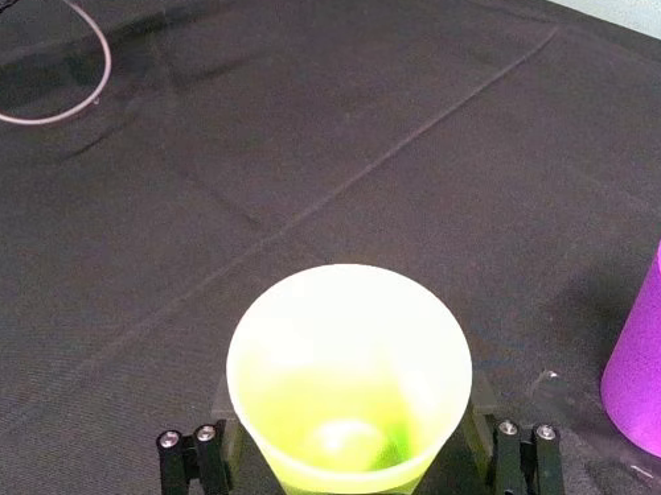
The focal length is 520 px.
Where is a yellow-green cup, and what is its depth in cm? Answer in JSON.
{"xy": [349, 363], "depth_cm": 17.4}
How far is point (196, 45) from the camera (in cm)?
41.9
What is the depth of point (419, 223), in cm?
28.1
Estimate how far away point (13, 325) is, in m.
0.244
